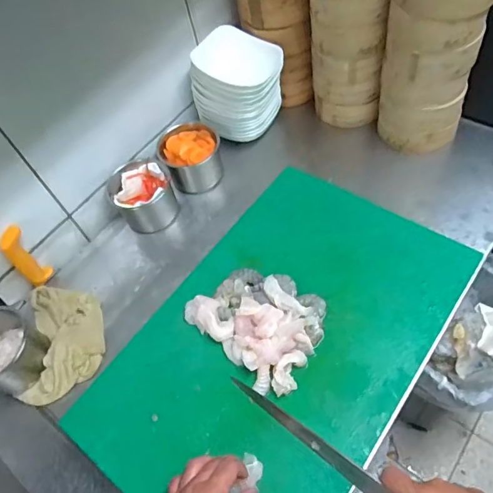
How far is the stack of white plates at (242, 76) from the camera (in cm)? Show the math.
Endpoints: (233, 26), (233, 141)
Physical size: about 24.4 cm
Apparent size = 141 - 26 = 115 px
Focal length: about 440 px
Depth = focal length * physical size / apparent size = 440 * 24.4 / 115 = 93.4 cm
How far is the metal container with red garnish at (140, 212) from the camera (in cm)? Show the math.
Endpoints: (129, 162), (156, 232)
Physical size: about 15.3 cm
Apparent size = sqrt((156 - 129)^2 + (232 - 162)^2) = 75 px
Depth = focal length * physical size / apparent size = 440 * 15.3 / 75 = 89.8 cm
